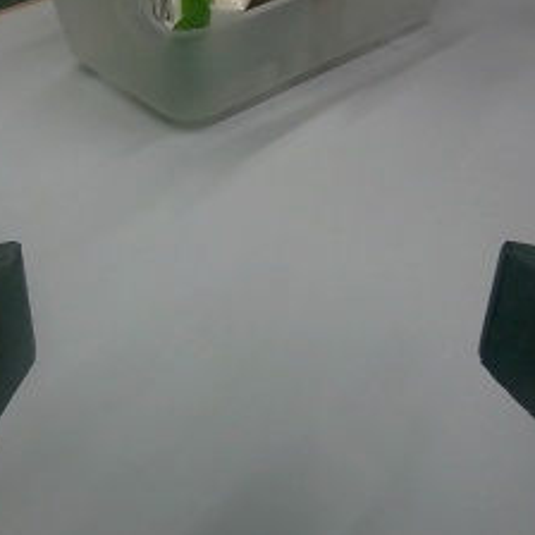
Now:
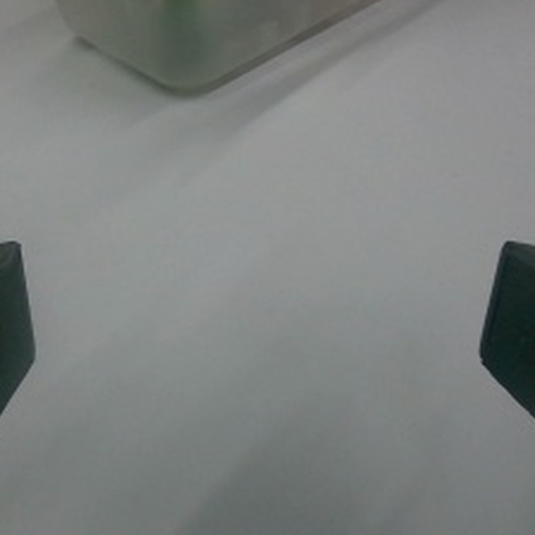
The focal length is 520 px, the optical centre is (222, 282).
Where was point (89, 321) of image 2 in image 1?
[88, 342]
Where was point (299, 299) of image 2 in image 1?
[295, 330]
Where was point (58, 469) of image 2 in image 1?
[55, 489]
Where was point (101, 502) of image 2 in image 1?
[98, 523]
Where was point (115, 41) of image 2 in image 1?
[120, 71]
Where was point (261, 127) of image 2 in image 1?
[259, 163]
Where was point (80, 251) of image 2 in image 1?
[79, 273]
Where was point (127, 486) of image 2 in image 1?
[125, 507]
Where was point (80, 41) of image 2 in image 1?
[83, 68]
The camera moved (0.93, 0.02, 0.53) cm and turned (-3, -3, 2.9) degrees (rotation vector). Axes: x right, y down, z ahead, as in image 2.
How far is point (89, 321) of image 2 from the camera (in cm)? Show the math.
Same point in image 1: (88, 342)
Lens distortion: small
Corrected for the turn = (88, 342) rotated by (3, 3, -2.9) degrees = (120, 320)
Parallax in x = 120 - 89 = 31 px
Pixels from centre = 120 - 222 = -102 px
Depth = (focal length * move right - pixels from centre * move ahead) / parallax = (520 * 0.93 - (-102) * 0.53) / 31 = (483.6 - (-54.06)) / 31 = 537.66 / 31 = 17.3 cm
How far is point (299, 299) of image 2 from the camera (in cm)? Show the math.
Same point in image 1: (295, 330)
Lens distortion: small
Corrected for the turn = (295, 330) rotated by (3, 3, -2.9) degrees = (324, 298)
Parallax in x = 324 - 299 = 25 px
Pixels from centre = 324 - 222 = 102 px
Depth = (focal length * move right - pixels from centre * move ahead) / parallax = (520 * 0.93 - 102 * 0.53) / 25 = (483.6 - 54.06) / 25 = 429.54 / 25 = 17.2 cm
